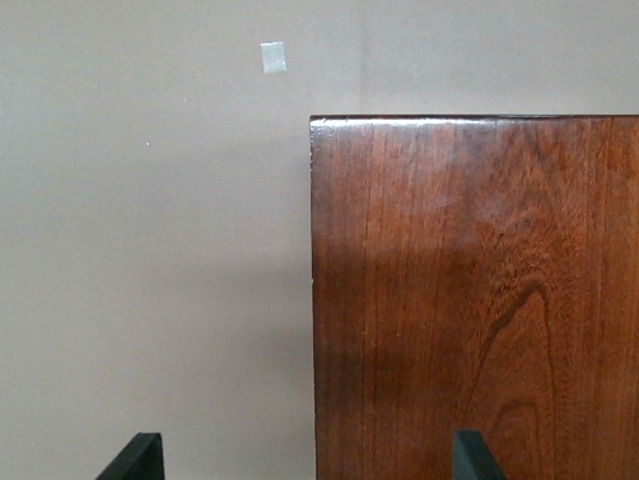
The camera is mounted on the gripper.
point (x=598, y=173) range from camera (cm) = 32.0
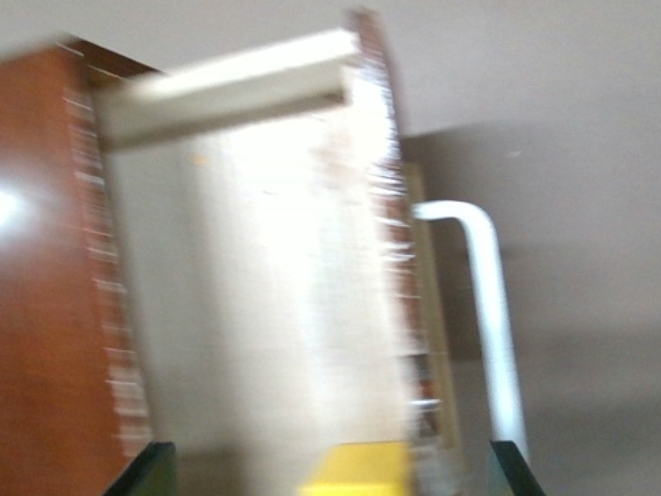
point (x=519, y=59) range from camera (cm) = 36.5
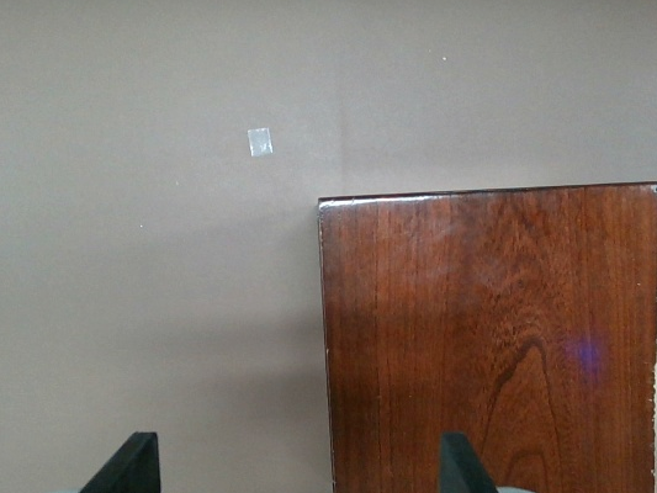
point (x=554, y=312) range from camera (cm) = 35.6
